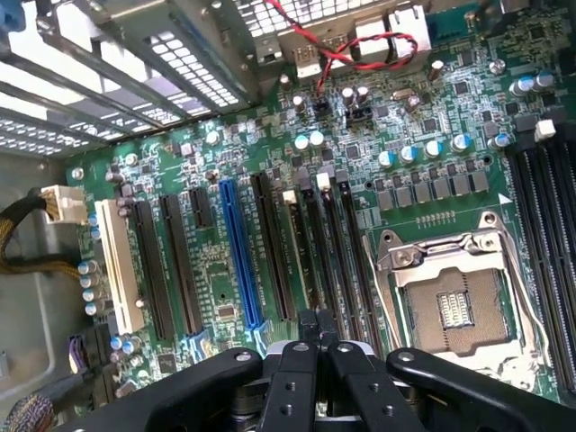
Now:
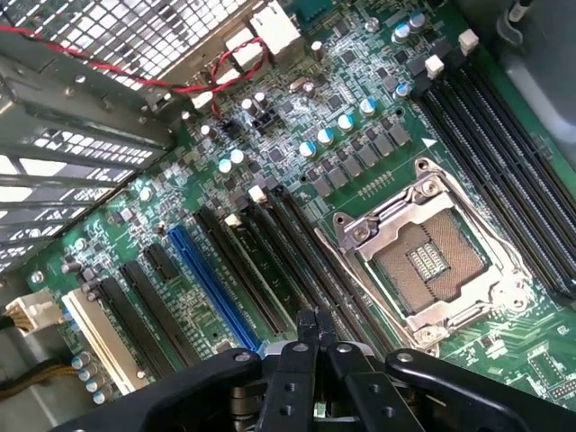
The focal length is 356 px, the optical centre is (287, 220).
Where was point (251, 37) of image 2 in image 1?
[383, 31]
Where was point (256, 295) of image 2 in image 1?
[280, 275]
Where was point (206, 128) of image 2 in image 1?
[299, 99]
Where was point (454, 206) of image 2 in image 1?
[503, 269]
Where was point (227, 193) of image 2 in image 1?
[290, 168]
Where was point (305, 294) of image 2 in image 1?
[325, 293]
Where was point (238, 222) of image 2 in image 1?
[294, 200]
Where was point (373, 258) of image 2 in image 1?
[404, 286]
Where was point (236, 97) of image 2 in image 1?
[337, 82]
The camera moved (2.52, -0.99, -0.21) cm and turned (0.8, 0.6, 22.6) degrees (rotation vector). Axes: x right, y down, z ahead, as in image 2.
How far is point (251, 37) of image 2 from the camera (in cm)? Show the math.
Same point in image 1: (383, 31)
Lens distortion: small
Without the rotation = (383, 31) rotated by (-0.8, -0.6, -22.6) degrees = (300, 16)
Disparity in x = 300 - 251 = 49 px
Pixels from centre = 300 - 287 = 13 px
Depth = (focal length * move right - pixels from centre * move ahead) / disparity = (356 * 2.52 - 13 * (-0.21)) / 49 = (897.12 - (-2.73)) / 49 = 899.85 / 49 = 18.4 cm
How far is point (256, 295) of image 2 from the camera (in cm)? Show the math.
Same point in image 1: (280, 275)
Lens distortion: small
Without the rotation = (280, 275) rotated by (-0.8, -0.6, -22.6) degrees = (299, 279)
Disparity in x = 299 - 256 = 43 px
Pixels from centre = 299 - 287 = 12 px
Depth = (focal length * move right - pixels from centre * move ahead) / disparity = (356 * 2.52 - 12 * (-0.21)) / 43 = (897.12 - (-2.52)) / 43 = 899.64 / 43 = 20.9 cm
